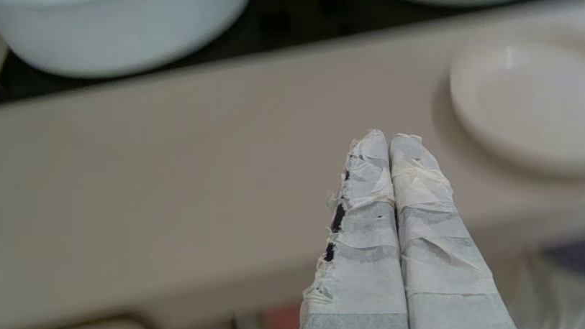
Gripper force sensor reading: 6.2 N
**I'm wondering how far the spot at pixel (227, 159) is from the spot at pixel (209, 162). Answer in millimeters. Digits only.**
17

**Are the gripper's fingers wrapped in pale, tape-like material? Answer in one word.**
Yes

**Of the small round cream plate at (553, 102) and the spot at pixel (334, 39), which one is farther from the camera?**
spot at pixel (334, 39)

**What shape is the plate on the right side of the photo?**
Round

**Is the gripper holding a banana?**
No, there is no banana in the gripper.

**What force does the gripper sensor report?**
6.2 N

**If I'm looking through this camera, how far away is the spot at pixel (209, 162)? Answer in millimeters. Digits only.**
471

